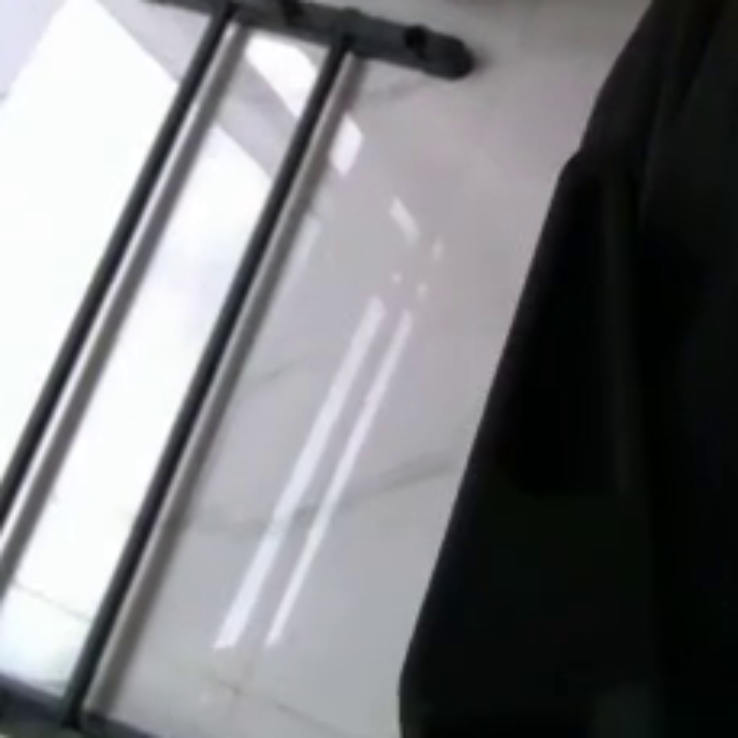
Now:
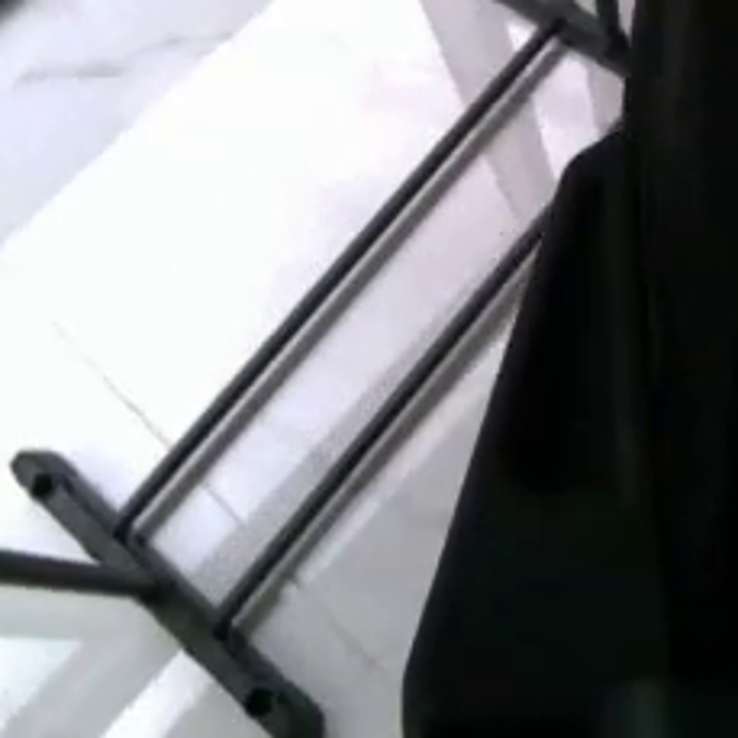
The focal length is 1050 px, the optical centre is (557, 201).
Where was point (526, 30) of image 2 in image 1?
[201, 23]
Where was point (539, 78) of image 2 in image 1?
[232, 64]
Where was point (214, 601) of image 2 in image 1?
[57, 693]
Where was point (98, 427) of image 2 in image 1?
out of view
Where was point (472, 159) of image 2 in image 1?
[186, 168]
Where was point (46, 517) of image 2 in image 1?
out of view
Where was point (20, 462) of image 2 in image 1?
out of view
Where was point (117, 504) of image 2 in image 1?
out of view
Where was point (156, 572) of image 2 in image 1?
out of view
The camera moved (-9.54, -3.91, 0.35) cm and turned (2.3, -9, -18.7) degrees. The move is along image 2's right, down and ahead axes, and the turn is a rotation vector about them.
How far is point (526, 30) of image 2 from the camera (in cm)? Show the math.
In image 1: (201, 23)
Lens distortion: small
With the camera's turn undone = (201, 23) rotated by (-2.3, 9, 18.7) degrees = (441, -3)
Parallax in x = 441 - 526 = -85 px
Pixels from centre = 441 - 557 = -116 px
Depth = (focal length · move right - pixels from centre · move ahead) / parallax = (1050 · (-9.54) - (-116) · 0.35) / (-85) = (-10017 - (-40.6)) / (-85) = -9976.4 / (-85) = 117.4 cm
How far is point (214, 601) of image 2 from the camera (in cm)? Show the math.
In image 1: (57, 693)
Lens distortion: small
With the camera's turn undone = (57, 693) rotated by (-2.3, 9, 18.7) degrees = (111, 556)
Parallax in x = 111 - 214 = -103 px
Pixels from centre = 111 - 557 = -446 px
Depth = (focal length · move right - pixels from centre · move ahead) / parallax = (1050 · (-9.54) - (-446) · 0.35) / (-103) = (-10017 - (-156.1)) / (-103) = -9860.9 / (-103) = 95.7 cm
